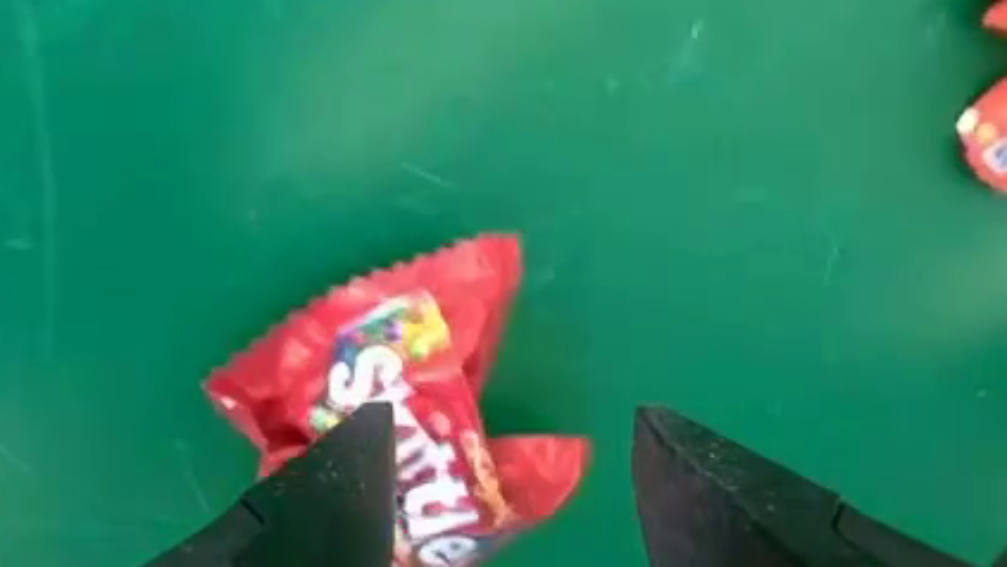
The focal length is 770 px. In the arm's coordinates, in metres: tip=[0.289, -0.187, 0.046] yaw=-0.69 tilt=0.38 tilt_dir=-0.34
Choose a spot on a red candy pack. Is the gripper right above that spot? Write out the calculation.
Red candy pack: at (389, 341)
Spot straight below the gripper: (462, 390)
Error right in the image ≈ -0.011 m
Error up in the image ≈ 0.008 m
Image right, in the arm's axes = (cos(yaw), sin(yaw)) = (cos(-0.69), sin(-0.69)) = (0.771, -0.637)
Image up, in the arm's axes = (-sin(yaw), cos(yaw)) = (0.637, 0.771)
Move = error right × image right + error up × image up = -0.011 × (0.771, -0.637) + 0.008 × (0.637, 0.771) = (-0.003, 0.013) m
New position = tip + move = (0.289, -0.187) + (-0.003, 0.013) = (0.286, -0.174) m
Length of the move = √((-0.003)² + 0.013²) = 0.013 m
Lined up (within 0.02 m)? 0.013 < 0.02, so yes
